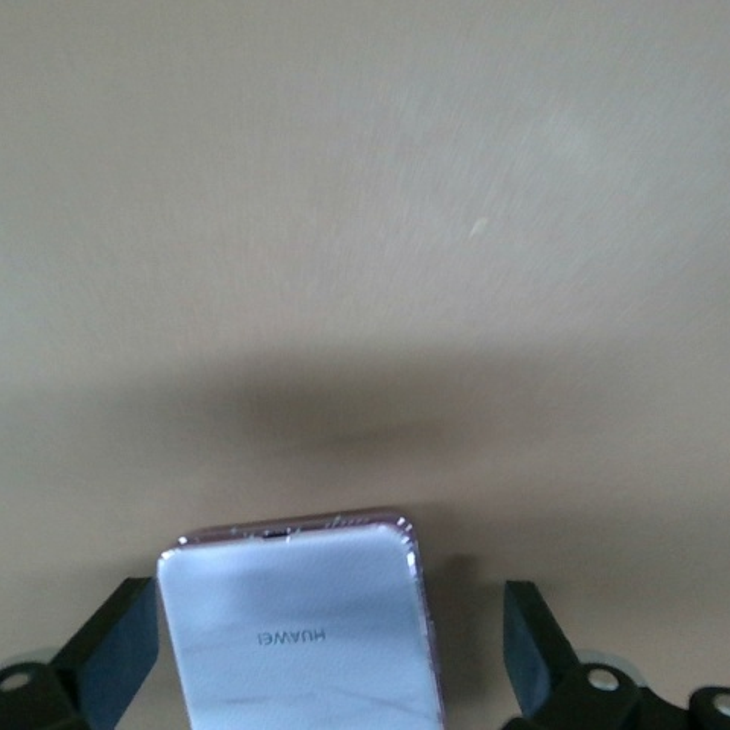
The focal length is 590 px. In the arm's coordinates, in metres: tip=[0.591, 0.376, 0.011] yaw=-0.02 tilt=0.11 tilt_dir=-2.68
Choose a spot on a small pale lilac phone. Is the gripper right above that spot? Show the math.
Small pale lilac phone: at (295, 630)
Where the gripper would land: (331, 594)
Error right in the picture ≈ -0.010 m
Error up in the picture ≈ -0.009 m
Picture right, in the arm's axes = (cos(yaw), sin(yaw)) = (cos(-0.02), sin(-0.02)) = (1.000, -0.020)
Picture up, in the arm's axes = (-sin(yaw), cos(yaw)) = (0.020, 1.000)
Move = error right * picture right + error up * picture up = -0.010 * (1.000, -0.020) + (-0.009) * (0.020, 1.000) = (-0.010, -0.009) m
New position = tip + move = (0.591, 0.376) + (-0.010, -0.009) = (0.581, 0.367) m
Distance to move = sqrt((-0.010)^2 + (-0.009)^2) = 0.013 m
Lined up (within 0.02 m)? 0.013 < 0.02, so yes
